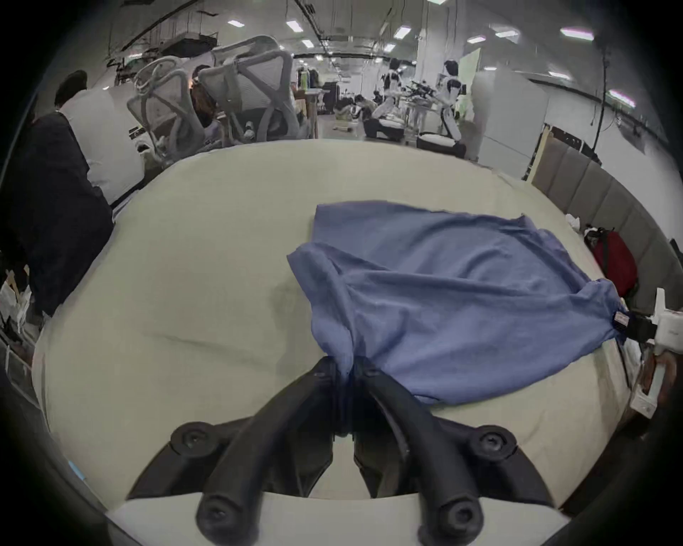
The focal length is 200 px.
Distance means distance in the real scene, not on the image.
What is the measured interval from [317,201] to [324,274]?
23.2 centimetres

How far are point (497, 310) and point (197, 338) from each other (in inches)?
13.77

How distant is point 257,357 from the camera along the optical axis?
172 millimetres

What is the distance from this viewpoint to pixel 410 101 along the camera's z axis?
7.995 ft

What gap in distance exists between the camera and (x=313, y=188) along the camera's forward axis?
404 mm

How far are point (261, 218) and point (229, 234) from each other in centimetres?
6.2

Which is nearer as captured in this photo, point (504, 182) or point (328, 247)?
point (328, 247)

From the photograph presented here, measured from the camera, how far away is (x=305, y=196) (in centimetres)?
38.2

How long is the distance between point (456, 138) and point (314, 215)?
309.6cm

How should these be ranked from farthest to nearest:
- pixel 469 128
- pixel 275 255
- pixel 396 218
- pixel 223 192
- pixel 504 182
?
pixel 469 128, pixel 504 182, pixel 223 192, pixel 396 218, pixel 275 255

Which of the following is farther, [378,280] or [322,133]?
[322,133]

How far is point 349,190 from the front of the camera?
40.6 centimetres

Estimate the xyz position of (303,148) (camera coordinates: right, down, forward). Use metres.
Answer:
(-0.140, -0.459, 0.642)

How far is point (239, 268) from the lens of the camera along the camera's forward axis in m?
0.25

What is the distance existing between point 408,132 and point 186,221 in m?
3.81

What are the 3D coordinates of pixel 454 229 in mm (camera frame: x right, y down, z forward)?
(192, -75, 306)

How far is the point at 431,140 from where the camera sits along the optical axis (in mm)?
2192

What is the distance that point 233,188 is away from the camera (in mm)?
416

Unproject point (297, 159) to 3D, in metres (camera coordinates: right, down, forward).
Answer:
(-0.138, -0.353, 0.552)

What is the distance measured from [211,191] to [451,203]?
22.87 inches

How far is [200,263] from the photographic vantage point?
0.812ft

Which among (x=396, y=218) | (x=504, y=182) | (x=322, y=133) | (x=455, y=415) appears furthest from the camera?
(x=322, y=133)

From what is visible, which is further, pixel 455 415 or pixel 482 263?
pixel 482 263
